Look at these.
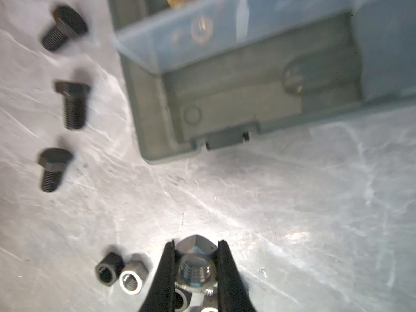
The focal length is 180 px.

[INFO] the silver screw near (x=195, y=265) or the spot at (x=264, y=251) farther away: the spot at (x=264, y=251)
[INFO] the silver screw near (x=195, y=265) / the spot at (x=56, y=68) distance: 210 mm
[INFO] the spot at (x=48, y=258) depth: 193 mm
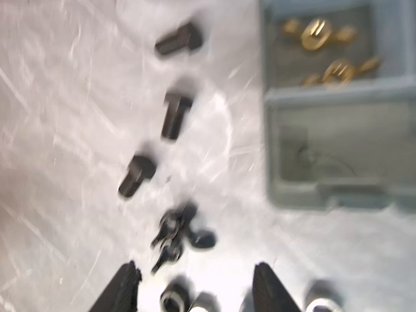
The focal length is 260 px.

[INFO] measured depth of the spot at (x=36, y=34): 284 mm
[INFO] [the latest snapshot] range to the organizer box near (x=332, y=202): 160 mm
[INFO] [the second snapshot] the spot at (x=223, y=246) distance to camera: 232 mm
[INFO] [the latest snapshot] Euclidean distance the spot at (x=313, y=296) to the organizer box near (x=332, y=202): 91 mm
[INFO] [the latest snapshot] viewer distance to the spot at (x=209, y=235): 235 mm
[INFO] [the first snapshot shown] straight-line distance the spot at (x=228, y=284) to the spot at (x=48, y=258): 239 mm
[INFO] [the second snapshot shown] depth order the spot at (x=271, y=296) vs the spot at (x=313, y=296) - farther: the spot at (x=313, y=296)
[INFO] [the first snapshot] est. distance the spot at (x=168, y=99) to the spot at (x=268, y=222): 128 mm
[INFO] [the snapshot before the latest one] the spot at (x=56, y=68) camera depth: 164 mm
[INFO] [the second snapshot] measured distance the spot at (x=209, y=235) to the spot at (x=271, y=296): 157 mm
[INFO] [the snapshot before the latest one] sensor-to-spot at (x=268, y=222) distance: 149 mm
